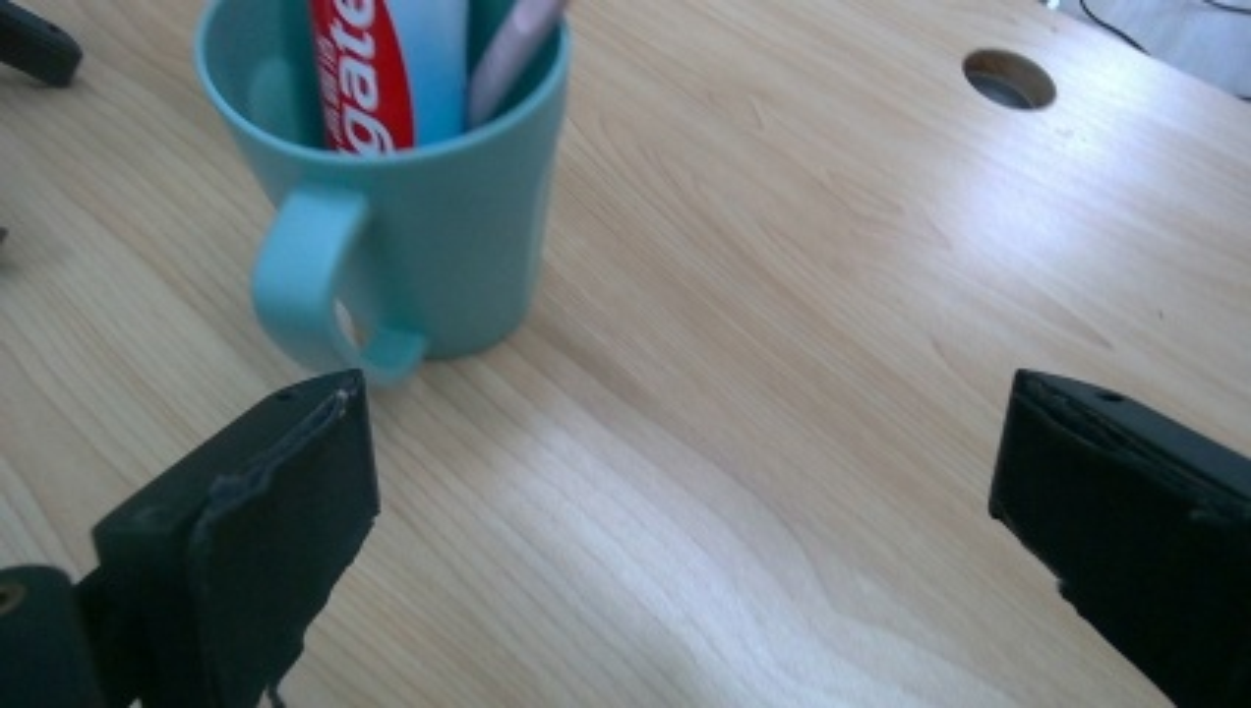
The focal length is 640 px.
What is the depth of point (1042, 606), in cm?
20.2
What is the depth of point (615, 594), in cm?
19.2
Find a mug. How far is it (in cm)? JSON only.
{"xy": [402, 243], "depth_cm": 15.9}
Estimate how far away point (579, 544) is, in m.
0.198
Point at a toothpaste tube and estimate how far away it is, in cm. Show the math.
Location: (387, 42)
Endpoints: (320, 78), (464, 78)
Size in pixels = 464 − 320 = 144 px
True size ≈ 3.6 cm
Depth = focal length × true size ÷ size in pixels = 640 × 3.6 ÷ 144 = 16.0 cm
